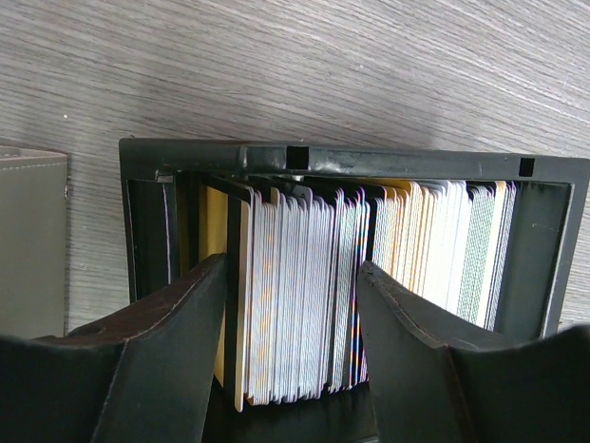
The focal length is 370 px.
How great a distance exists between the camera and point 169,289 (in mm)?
107

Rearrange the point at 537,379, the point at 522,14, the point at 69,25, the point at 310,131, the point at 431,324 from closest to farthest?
the point at 537,379 < the point at 431,324 < the point at 69,25 < the point at 310,131 < the point at 522,14

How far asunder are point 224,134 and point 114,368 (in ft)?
0.449

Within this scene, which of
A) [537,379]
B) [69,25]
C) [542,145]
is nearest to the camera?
[537,379]

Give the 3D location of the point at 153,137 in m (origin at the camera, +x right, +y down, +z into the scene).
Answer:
(-0.065, -0.038, 0.170)

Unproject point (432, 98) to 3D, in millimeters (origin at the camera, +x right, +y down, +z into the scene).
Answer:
(77, -69, 206)

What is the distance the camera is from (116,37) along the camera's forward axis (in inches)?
6.21

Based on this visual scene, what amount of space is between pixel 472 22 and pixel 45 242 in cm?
23.9

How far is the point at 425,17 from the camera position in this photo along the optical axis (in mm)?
195

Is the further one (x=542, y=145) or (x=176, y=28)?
(x=542, y=145)

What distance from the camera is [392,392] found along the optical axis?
9.4 centimetres

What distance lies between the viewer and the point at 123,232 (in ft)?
0.573

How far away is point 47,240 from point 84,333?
0.330 ft

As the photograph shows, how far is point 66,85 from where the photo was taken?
0.156 metres

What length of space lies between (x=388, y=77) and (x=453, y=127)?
0.051 metres

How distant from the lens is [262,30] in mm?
174

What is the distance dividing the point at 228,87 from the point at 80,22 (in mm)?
64

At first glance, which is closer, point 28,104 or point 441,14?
point 28,104

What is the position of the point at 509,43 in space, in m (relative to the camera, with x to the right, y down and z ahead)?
(0.124, -0.103, 0.213)

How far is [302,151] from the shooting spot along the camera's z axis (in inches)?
4.50

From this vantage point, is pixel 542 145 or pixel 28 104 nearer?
pixel 28 104

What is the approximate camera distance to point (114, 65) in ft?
0.524

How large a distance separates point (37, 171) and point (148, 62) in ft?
0.213
